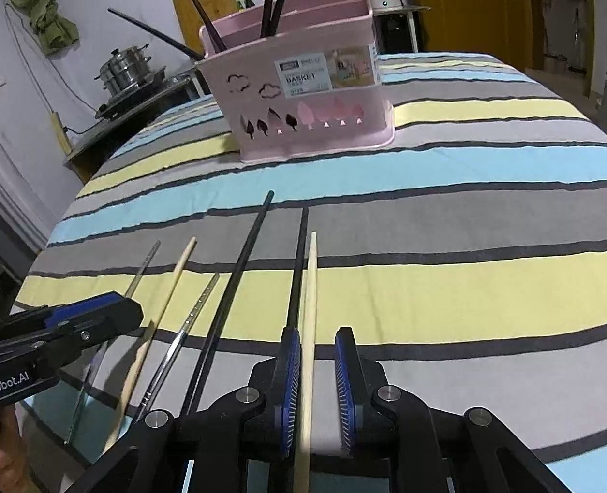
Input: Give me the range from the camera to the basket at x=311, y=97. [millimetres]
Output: 211
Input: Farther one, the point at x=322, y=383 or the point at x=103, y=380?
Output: point at x=103, y=380
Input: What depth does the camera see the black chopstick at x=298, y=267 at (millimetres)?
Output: 168
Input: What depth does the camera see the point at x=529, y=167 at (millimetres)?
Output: 159
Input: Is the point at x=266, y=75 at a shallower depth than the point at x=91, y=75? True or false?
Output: true
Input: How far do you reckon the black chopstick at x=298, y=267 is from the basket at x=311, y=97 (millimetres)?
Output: 135
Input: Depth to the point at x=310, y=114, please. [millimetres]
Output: 225
